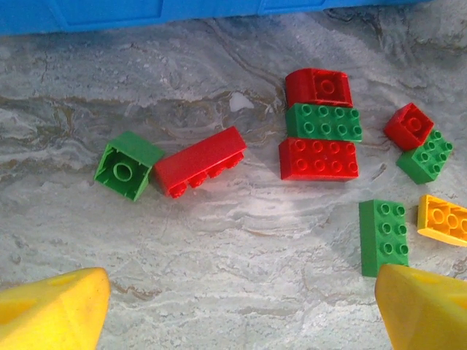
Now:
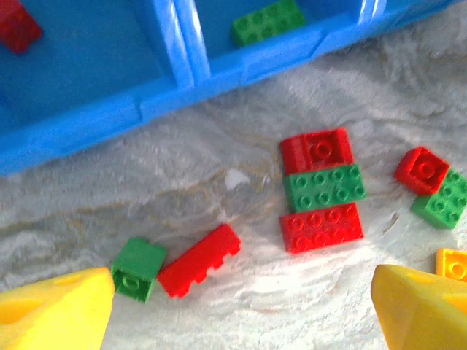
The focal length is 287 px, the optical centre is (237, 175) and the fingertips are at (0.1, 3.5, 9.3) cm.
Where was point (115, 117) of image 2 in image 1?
[136, 2]
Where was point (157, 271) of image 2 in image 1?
[155, 163]
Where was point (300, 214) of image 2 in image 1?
[302, 138]
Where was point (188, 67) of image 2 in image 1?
out of view
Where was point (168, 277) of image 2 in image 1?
[167, 167]
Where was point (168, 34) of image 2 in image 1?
out of view
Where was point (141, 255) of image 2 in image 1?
[138, 146]
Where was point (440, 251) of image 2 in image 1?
[423, 197]
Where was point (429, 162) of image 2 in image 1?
[417, 118]
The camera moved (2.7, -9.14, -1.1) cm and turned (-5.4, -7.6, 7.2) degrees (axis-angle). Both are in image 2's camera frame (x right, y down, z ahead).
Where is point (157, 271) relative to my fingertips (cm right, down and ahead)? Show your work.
In image 1: (155, 163)
Lens distortion: small
With the camera's turn undone = (155, 163) rotated by (5.4, 7.6, -7.2) degrees = (192, 144)
Parallax in y = 144 - 271 = -127 px
Pixels from centre = 144 - 175 = -31 px
Depth = (focal length × move down - pixels from centre × move ahead) / parallax = (287 × (-9.14) - (-31) × (-1.1)) / (-127) = (-2623.18 - 34.1) / (-127) = -2657.28 / (-127) = 20.9 cm
Right of the camera = (x - centre x) × depth / focal length = (157 - 237) × 20.9 / 287 = -5.8 cm
Down from the camera = (y - centre y) × depth / focal length = (271 - 175) × 20.9 / 287 = 7.0 cm
From the fingertips = (right, down, depth) - fingertips = (-5.8, 7.0, 20.9) - (0.1, 3.5, 9.3) = (-5.9, 3.5, 11.6) cm
Between the fingers? no
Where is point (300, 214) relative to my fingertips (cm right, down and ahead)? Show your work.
In image 1: (302, 138)
Lens distortion: small
With the camera's turn undone = (302, 138) rotated by (5.4, 7.6, -7.2) degrees = (338, 97)
Parallax in y = 97 - 214 = -117 px
Pixels from centre = 97 - 175 = -78 px
Depth = (focal length × move down - pixels from centre × move ahead) / parallax = (287 × (-9.14) - (-78) × (-1.1)) / (-117) = (-2623.18 - 85.8) / (-117) = -2708.98 / (-117) = 23.2 cm
Right of the camera = (x - centre x) × depth / focal length = (300 - 237) × 23.2 / 287 = 5.1 cm
Down from the camera = (y - centre y) × depth / focal length = (214 - 175) × 23.2 / 287 = 3.2 cm
From the fingertips = (right, down, depth) - fingertips = (5.1, 3.2, 23.2) - (0.1, 3.5, 9.3) = (5.0, -0.3, 13.9) cm
Between the fingers? no
